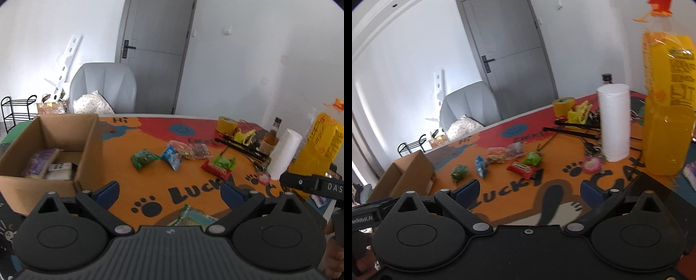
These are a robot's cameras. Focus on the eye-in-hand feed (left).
Which is further into the scene, the grey chair located at (105, 86) or the blue pack located at (172, 157)? The grey chair is further away.
The red bar located at (215, 170) is how far from the camera? No need to be exact. Looks like 372 millimeters.
Check whether the distance from the camera to the cardboard box located at (90, 148) exceeds 400 millimeters. (yes/no) No.
Tell me how far into the scene the purple pack located at (39, 162) sits, measured from the camera. No need to be exact. About 221 millimeters.
Estimate the camera's range to the dark green pack located at (143, 159). No need to be exact. The camera is 343 millimeters from the dark green pack located at (143, 159).
camera-to-point at (143, 100) minus camera-to-light green pack located at (223, 161)? No need to be exact. The point at (143, 100) sits 1675 millimeters further back.
Distance to the point at (105, 23) exceeds distance to the point at (149, 126) by how much? No need to be exact. Approximately 823 millimeters.
